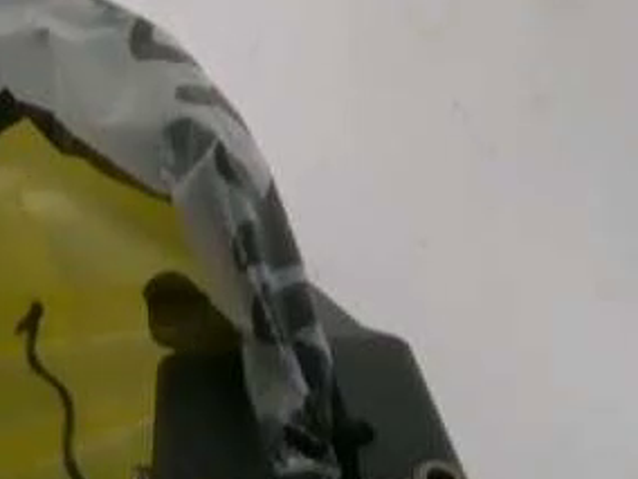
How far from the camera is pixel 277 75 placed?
37.0 cm

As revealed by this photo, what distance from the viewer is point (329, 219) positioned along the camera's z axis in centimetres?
37.6

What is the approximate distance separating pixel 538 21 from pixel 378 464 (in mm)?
310

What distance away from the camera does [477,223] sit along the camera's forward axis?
15.05 inches

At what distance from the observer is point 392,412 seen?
4.19 inches

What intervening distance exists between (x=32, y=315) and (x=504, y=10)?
30.0 centimetres

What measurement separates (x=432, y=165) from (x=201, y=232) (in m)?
0.28

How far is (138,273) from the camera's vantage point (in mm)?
119

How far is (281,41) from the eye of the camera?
0.37 m

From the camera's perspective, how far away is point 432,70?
1.235ft

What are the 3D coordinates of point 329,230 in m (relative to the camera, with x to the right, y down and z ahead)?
(0.003, -0.003, 0.376)

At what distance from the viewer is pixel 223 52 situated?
36.7 cm

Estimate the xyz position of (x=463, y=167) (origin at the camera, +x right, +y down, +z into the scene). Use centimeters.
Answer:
(6.9, -2.6, 38.0)

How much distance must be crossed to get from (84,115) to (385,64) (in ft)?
0.89

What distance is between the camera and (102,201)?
11.8 centimetres

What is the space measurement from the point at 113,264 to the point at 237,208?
0.03 metres

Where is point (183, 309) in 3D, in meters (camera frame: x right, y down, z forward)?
(-0.023, 0.009, 0.119)

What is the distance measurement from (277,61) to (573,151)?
0.15m
